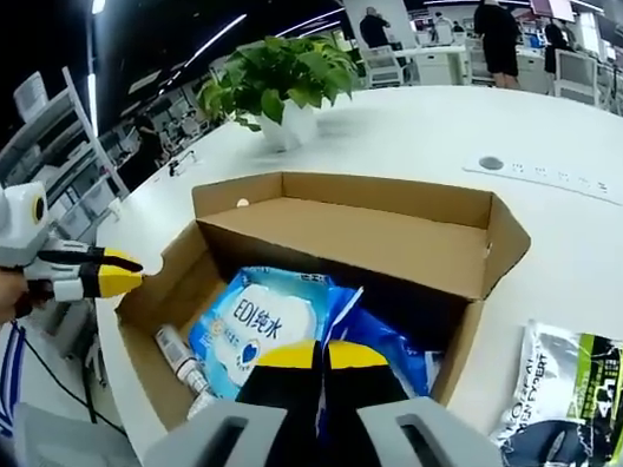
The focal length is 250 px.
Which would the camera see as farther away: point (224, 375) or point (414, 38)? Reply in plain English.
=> Comparing point (224, 375) with point (414, 38), the object at greater depth is point (414, 38).
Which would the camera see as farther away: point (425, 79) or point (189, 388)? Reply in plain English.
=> Comparing point (425, 79) with point (189, 388), the object at greater depth is point (425, 79).
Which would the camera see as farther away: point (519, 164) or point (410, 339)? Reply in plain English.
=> Comparing point (519, 164) with point (410, 339), the object at greater depth is point (519, 164).
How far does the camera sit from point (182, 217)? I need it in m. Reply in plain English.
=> From where the picture was taken, point (182, 217) is about 0.544m away.
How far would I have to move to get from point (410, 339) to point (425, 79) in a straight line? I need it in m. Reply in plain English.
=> The distance separating point (410, 339) and point (425, 79) is roughly 3.087m.
